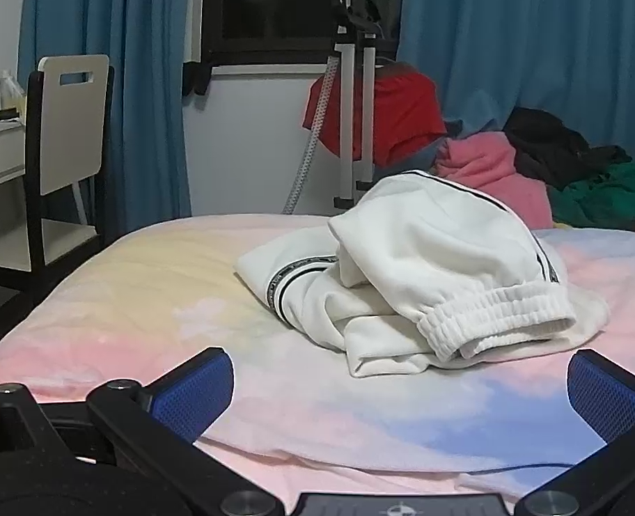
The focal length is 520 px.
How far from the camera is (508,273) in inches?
19.09

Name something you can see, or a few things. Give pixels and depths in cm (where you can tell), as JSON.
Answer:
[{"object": "pastel bed", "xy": [118, 322], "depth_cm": 55.9}, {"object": "garment steamer stand", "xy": [351, 91]}]

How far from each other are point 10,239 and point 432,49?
62.41 inches

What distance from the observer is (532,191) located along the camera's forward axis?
1382 millimetres

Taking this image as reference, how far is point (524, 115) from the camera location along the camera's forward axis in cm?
161.7

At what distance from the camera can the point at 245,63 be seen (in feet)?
6.29

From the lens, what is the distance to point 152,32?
1.79 m

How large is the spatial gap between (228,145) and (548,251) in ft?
5.35

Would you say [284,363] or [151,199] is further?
[151,199]

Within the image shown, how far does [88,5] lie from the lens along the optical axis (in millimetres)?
1807

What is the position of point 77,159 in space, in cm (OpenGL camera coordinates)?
(-73.4, 28.0, -143.5)

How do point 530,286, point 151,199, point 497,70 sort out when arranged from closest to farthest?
point 530,286 < point 497,70 < point 151,199

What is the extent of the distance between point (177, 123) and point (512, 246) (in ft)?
5.45

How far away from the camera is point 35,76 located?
1183 millimetres

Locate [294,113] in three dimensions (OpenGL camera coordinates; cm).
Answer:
(-9.3, 53.5, -188.9)

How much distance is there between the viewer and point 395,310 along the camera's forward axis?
49.9 centimetres

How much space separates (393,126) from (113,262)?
39.62 inches

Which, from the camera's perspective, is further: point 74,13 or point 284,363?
point 74,13
